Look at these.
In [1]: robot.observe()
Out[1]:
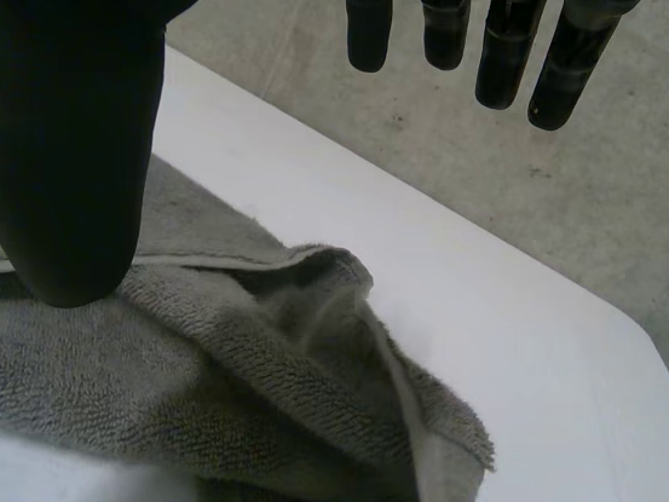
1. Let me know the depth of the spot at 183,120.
54.2 centimeters
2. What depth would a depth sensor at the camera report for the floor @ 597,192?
62.4 centimeters
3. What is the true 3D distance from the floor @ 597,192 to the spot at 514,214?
10.9 centimeters
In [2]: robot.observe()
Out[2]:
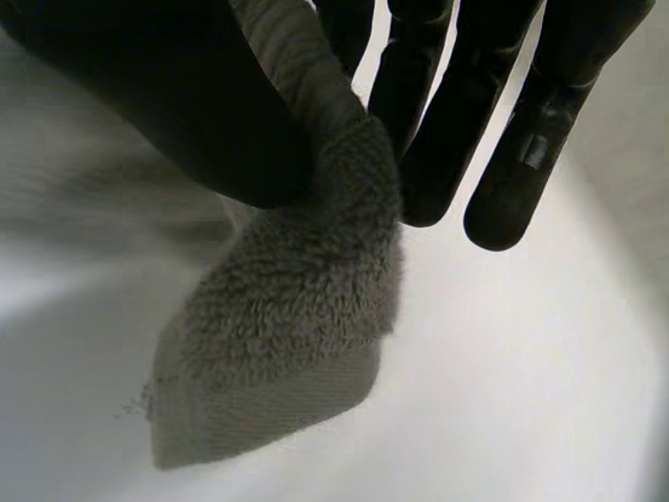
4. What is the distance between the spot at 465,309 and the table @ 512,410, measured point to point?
8.1 centimeters
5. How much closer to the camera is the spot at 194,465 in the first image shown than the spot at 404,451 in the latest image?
8.8 centimeters
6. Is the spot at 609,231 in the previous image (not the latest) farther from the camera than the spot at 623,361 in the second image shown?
yes
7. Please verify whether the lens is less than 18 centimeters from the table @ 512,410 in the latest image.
no
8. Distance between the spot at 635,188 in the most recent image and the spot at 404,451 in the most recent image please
45.2 centimeters
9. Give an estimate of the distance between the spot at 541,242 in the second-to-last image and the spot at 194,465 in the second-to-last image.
60.2 centimeters
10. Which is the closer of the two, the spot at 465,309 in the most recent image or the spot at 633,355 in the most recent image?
the spot at 465,309 in the most recent image
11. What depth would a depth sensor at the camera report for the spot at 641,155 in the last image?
52.7 centimeters
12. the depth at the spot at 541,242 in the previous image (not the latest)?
67.0 centimeters
